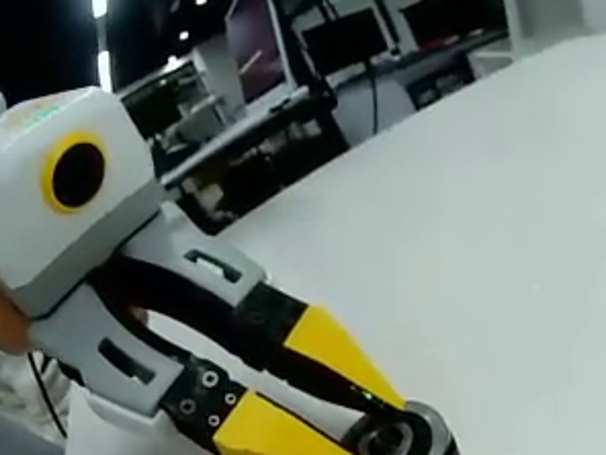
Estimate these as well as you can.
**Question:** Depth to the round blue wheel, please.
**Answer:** not found

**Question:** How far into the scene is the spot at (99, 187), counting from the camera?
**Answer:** 14.2 centimetres

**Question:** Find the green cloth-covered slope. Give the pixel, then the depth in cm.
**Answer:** no green cloth-covered slope visible

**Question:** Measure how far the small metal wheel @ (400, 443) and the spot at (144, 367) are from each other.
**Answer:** 8.8 centimetres

